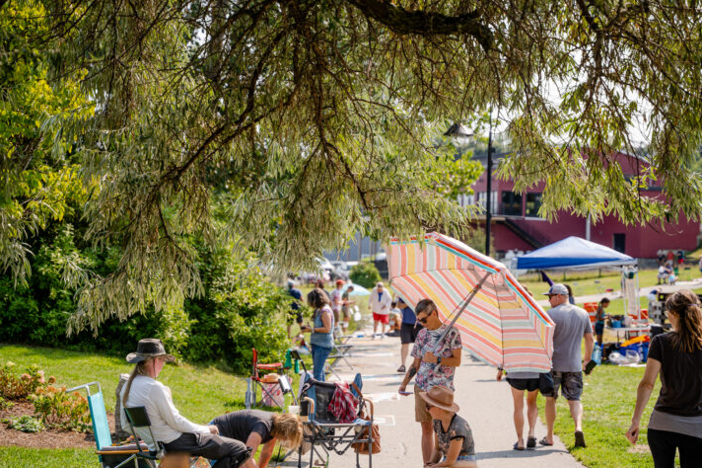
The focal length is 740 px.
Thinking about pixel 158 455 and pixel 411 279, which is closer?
pixel 158 455

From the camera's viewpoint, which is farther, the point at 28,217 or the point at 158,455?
the point at 28,217

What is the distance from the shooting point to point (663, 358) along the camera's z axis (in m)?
5.46

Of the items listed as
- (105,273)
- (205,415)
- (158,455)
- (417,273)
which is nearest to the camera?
(158,455)

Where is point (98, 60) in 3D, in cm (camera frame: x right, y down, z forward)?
(-245, -168, 719)

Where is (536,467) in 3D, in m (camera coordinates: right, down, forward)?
(2.05, 2.57, 8.08)

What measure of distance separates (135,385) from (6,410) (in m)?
4.37

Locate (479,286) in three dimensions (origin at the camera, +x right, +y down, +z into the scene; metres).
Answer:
(1.38, 0.56, 7.85)

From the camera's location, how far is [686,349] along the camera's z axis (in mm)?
5368

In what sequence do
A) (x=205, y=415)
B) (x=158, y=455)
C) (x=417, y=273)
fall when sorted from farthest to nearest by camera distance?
(x=205, y=415) > (x=417, y=273) > (x=158, y=455)

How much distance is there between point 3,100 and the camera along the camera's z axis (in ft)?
24.5

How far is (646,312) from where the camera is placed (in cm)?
2165

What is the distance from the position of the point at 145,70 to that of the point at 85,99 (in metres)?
1.34

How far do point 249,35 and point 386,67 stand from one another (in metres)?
1.43

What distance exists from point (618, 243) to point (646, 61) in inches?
2028

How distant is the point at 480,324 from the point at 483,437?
7.56 ft

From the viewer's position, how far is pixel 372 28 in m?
6.64

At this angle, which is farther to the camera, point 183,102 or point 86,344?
point 86,344

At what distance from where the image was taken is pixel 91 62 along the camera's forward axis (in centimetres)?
747

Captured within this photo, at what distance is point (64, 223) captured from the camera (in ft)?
49.1

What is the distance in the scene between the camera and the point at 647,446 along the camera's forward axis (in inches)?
356

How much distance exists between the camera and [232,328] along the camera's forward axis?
15705 mm

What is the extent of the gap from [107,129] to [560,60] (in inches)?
177
